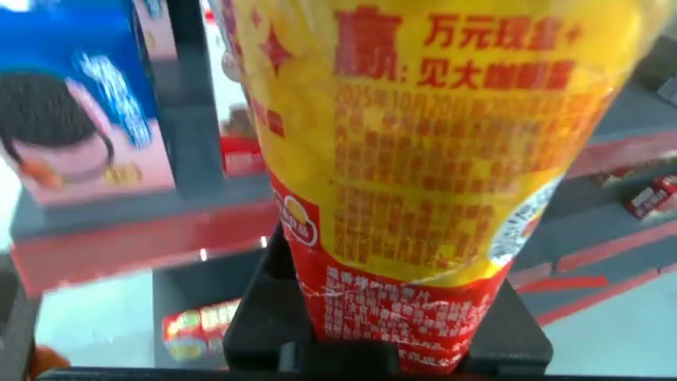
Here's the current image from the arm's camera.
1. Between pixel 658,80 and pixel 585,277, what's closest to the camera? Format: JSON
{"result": "pixel 658,80"}
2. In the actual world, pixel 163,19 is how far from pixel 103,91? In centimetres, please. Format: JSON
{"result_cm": 21.0}
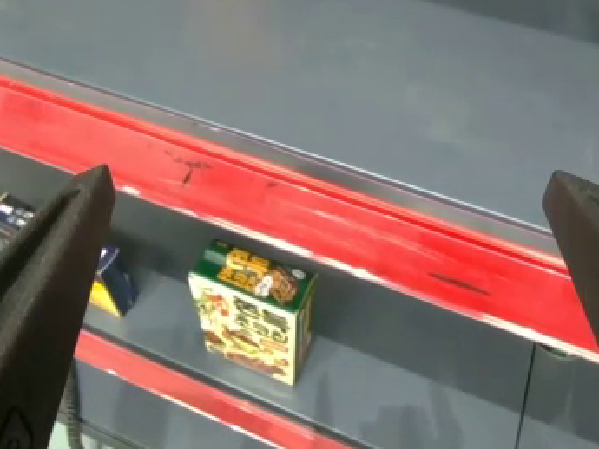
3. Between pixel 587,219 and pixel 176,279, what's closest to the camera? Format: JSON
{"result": "pixel 587,219"}
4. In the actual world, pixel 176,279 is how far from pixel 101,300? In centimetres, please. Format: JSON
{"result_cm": 9.1}
